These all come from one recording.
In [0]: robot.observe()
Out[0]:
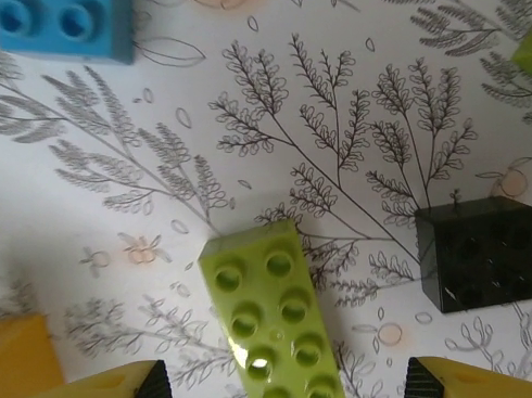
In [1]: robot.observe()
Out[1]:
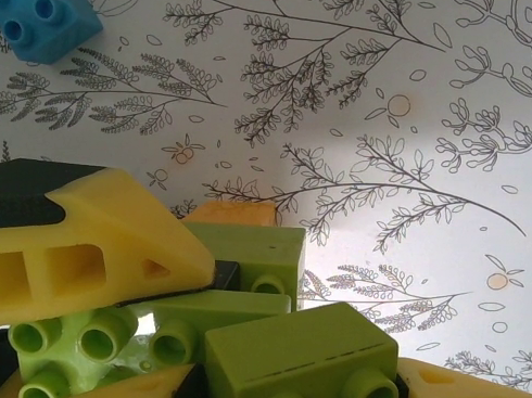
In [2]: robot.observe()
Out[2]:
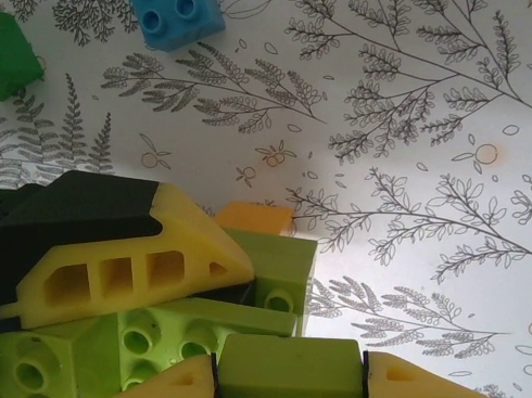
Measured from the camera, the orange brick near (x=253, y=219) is 19cm away.
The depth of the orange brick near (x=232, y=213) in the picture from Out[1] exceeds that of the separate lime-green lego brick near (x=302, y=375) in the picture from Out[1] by 11cm.
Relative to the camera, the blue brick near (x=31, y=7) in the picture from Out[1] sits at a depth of 17cm.
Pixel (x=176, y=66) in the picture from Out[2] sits 21cm from the camera.
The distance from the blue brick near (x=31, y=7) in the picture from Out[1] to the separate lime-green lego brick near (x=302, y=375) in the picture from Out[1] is 17cm.
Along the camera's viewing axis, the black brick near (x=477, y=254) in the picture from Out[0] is 13cm out.
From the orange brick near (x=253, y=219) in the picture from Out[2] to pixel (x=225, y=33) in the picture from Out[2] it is 9cm.
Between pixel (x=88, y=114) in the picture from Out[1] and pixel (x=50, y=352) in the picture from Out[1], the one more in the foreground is pixel (x=50, y=352) in the picture from Out[1].
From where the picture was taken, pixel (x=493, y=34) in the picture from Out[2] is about 17cm away.
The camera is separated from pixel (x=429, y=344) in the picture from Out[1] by 19cm.
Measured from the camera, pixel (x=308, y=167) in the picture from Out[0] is 14cm away.
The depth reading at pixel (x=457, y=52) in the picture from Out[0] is 14cm.
